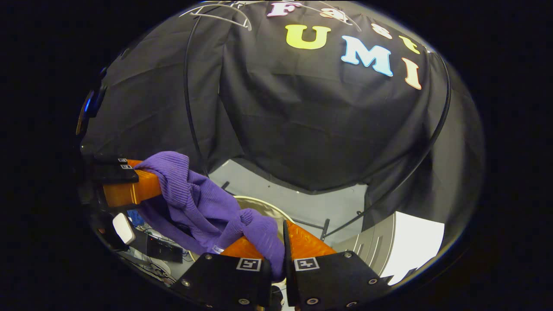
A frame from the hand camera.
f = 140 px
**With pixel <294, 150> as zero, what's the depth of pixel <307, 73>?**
Approx. -33.7cm

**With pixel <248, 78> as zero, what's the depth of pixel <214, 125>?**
Approx. 25.0cm

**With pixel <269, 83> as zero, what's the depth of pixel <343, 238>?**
Approx. 16.9cm

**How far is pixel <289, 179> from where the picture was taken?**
Approx. 123.8cm

